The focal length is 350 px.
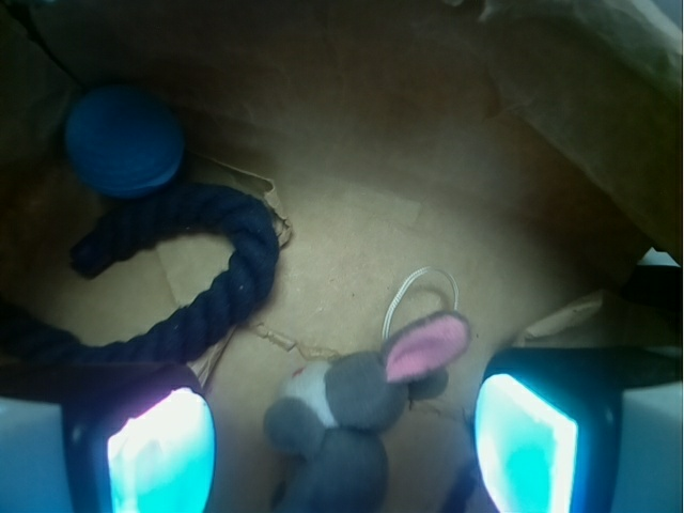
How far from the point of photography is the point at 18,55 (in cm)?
9.9

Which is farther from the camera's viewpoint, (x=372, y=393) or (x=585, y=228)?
(x=585, y=228)

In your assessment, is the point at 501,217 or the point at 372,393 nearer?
the point at 372,393

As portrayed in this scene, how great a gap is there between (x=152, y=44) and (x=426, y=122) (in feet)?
0.327

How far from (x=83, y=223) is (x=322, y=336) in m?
0.110

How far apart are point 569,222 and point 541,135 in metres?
0.046

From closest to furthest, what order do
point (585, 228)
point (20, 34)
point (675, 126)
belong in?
1. point (675, 126)
2. point (20, 34)
3. point (585, 228)

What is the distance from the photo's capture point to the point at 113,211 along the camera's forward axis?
0.134m

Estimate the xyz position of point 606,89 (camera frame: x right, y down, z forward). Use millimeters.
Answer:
(70, -43, 80)

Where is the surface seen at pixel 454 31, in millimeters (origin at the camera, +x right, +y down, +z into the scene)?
(36, -64, 94)

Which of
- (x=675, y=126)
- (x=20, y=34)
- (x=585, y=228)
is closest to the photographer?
(x=675, y=126)

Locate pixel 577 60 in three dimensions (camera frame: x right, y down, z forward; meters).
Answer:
(0.062, -0.050, 0.080)

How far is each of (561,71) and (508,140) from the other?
3.7 centimetres

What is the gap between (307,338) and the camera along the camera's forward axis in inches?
5.41

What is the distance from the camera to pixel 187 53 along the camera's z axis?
119 mm

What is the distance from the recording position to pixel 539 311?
0.458ft

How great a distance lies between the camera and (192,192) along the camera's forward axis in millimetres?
131

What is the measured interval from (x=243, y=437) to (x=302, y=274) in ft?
0.215

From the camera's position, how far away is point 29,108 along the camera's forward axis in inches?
4.49

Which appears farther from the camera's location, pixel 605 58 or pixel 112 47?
pixel 112 47

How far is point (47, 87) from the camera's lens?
0.374 feet

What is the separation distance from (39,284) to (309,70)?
0.452 ft

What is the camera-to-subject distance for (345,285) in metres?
0.143
